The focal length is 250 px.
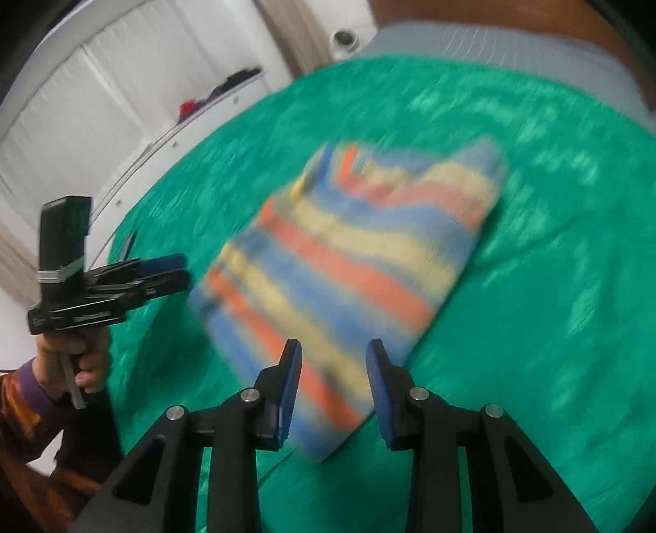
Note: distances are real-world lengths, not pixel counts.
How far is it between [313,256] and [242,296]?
0.066 metres

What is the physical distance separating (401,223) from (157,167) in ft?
6.443

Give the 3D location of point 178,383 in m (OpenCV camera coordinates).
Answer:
(-0.136, 0.091, 0.183)

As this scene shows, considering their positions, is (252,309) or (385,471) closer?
(385,471)

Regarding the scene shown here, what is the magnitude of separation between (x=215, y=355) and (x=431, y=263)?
17.5 centimetres

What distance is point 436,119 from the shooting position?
268 mm

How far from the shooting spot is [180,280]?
0.182 metres

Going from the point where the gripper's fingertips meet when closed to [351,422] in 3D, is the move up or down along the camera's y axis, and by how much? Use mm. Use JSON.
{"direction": "down", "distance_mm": 40}

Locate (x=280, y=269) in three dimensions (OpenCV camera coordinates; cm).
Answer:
(-3.9, -0.9, 19.2)

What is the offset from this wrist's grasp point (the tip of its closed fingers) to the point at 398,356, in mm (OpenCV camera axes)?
(36, 4, 2)

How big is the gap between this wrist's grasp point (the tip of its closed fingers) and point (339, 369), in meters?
0.016

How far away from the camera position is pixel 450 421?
2.39 inches

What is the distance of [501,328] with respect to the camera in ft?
0.400

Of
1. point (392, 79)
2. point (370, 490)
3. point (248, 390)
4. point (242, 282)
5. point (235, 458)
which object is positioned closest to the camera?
point (235, 458)

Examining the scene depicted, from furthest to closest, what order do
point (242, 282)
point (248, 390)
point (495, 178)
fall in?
point (242, 282) > point (495, 178) > point (248, 390)

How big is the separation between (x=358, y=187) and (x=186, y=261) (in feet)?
0.724

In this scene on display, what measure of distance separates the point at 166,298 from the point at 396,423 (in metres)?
0.287

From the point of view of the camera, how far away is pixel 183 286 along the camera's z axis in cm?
18.4

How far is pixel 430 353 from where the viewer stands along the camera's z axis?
13.2cm

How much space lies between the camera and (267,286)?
18.8 cm

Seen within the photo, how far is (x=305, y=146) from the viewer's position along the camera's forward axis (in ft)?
1.071

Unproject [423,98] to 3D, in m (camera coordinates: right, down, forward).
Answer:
(0.154, -0.308, 0.320)

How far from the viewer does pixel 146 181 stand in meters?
1.378

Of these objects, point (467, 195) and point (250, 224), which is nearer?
point (467, 195)

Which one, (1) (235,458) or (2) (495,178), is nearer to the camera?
(1) (235,458)

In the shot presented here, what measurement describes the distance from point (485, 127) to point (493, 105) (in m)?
0.097

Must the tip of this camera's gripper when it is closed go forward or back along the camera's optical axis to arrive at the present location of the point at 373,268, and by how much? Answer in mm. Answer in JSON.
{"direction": "forward", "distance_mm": 26}
